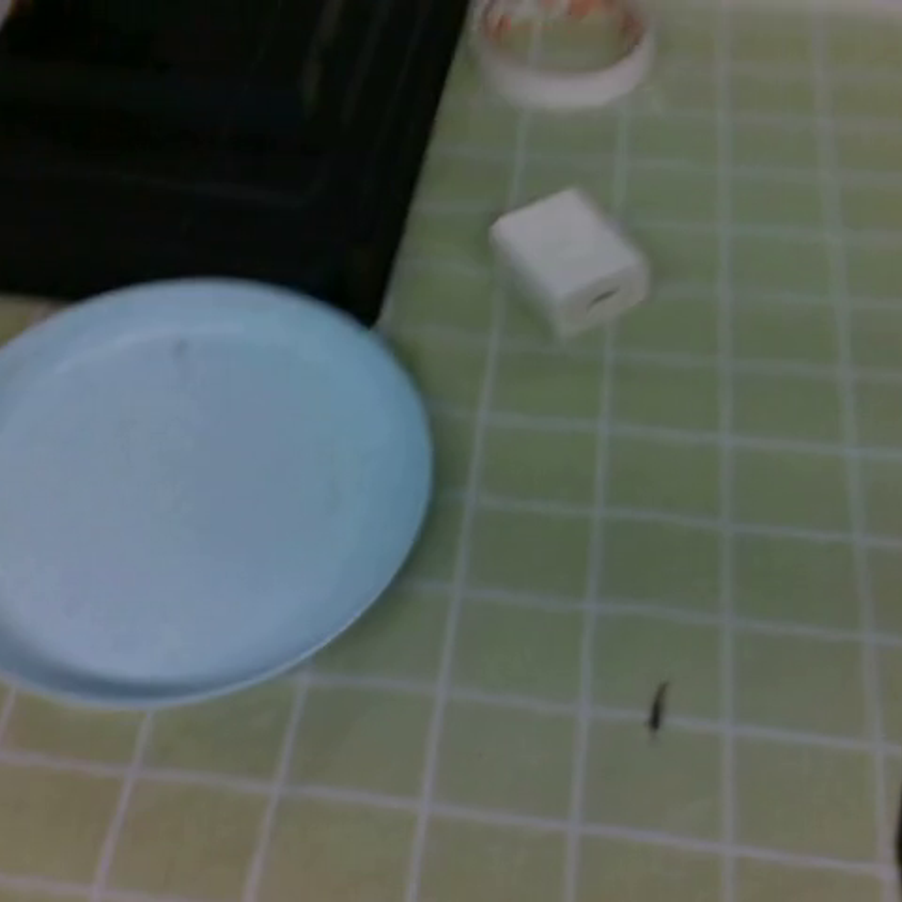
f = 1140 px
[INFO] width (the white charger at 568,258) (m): 0.049
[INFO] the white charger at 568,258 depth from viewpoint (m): 0.485
